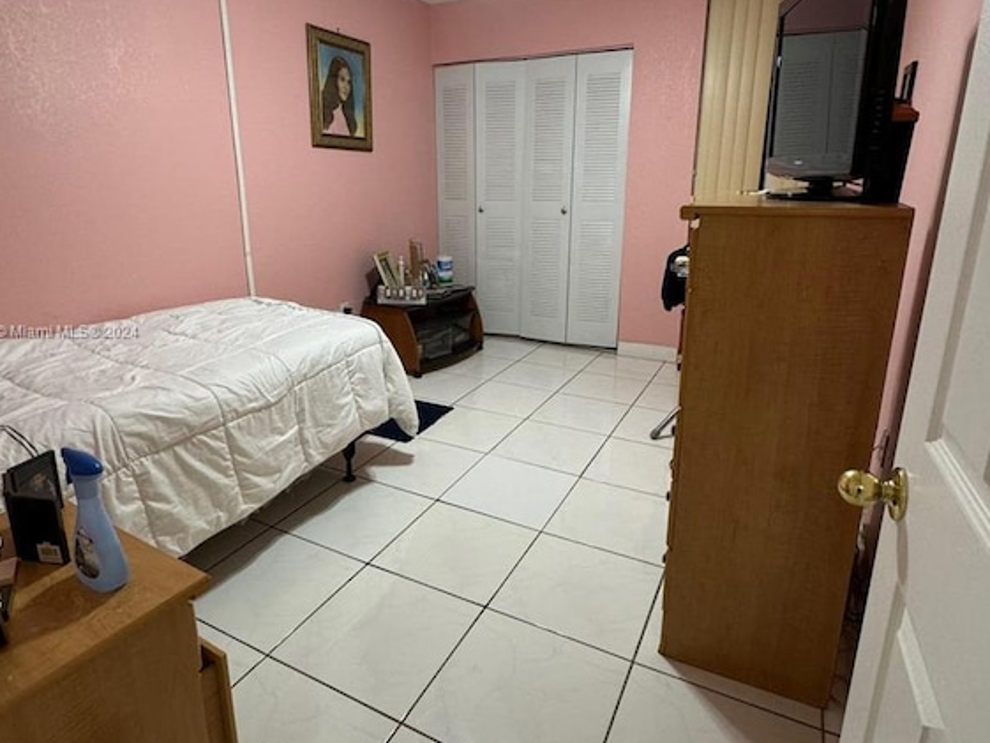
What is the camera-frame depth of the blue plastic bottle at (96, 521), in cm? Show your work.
Opposite edges: (72, 447), (108, 594)
True size parallel to the image plane ≈ 24.7 cm
Size in pixels = sqrt((108 - 72)^2 + (594 - 447)^2) = 151 px
Focal length ≈ 580 px
Depth = focal length * true size / size in pixels = 580 * 24.7 / 151 = 94.9 cm
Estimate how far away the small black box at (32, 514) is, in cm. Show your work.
Opposite edges: (32, 456), (50, 565)
True size parallel to the image plane ≈ 19.3 cm
Size in pixels = sqrt((50 - 32)^2 + (565 - 456)^2) = 110 px
Depth = focal length * true size / size in pixels = 580 * 19.3 / 110 = 101.8 cm
